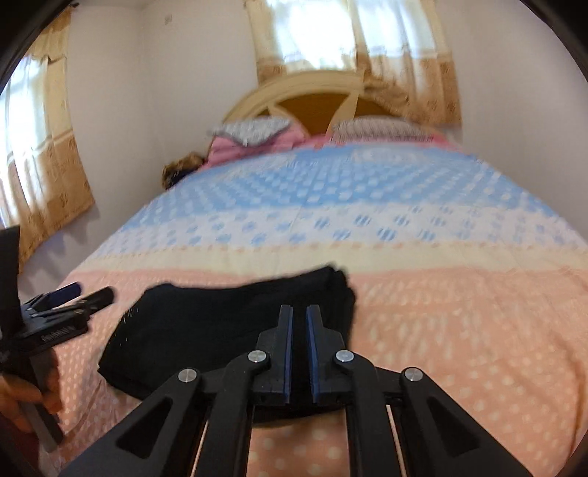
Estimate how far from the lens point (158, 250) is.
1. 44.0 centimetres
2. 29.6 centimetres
1. 44.0 centimetres
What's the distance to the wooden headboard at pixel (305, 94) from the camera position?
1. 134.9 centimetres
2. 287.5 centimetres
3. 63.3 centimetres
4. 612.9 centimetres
1. 134.9 centimetres
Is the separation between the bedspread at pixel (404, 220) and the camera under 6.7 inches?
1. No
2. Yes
1. No
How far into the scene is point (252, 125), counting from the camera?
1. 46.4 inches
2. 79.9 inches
1. 46.4 inches
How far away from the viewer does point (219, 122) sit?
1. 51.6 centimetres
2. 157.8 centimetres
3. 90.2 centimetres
2. 157.8 centimetres
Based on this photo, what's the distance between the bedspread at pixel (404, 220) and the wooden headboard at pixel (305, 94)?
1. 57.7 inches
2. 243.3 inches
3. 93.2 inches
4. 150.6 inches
1. 57.7 inches
